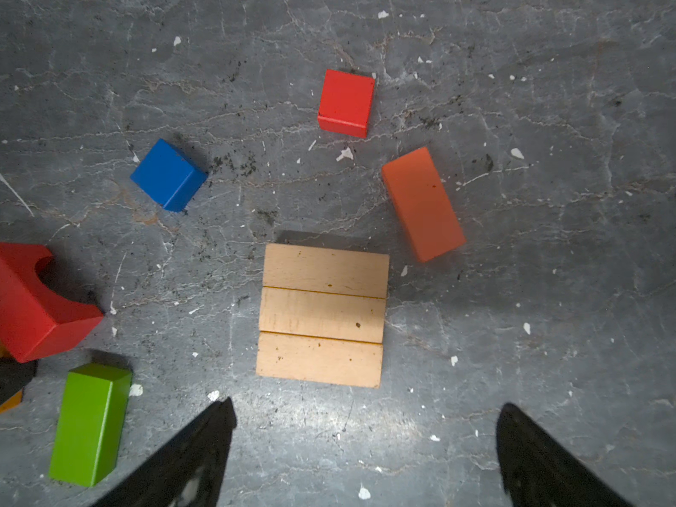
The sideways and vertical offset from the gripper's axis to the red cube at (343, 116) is 0.010 meters left and 0.078 meters up.
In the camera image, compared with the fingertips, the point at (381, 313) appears higher.
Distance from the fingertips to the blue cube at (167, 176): 0.169 meters.
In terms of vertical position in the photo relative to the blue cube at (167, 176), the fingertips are further down.
